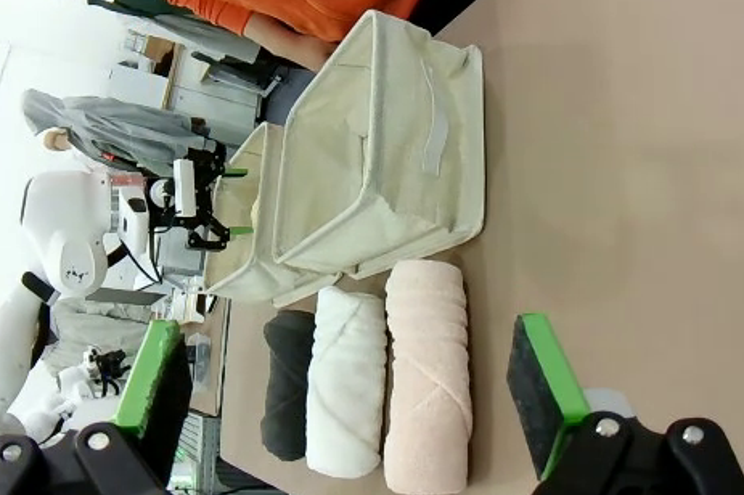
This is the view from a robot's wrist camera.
The white towel at pixel (346, 383) or the pink towel at pixel (426, 376): which one is farther away from the camera?
the white towel
Tell me the distance from the viewpoint to the dark grey towel at pixel (286, 386).
0.76m
Set the gripper width for the white towel at pixel (346, 383): how wide is it?
0.09m
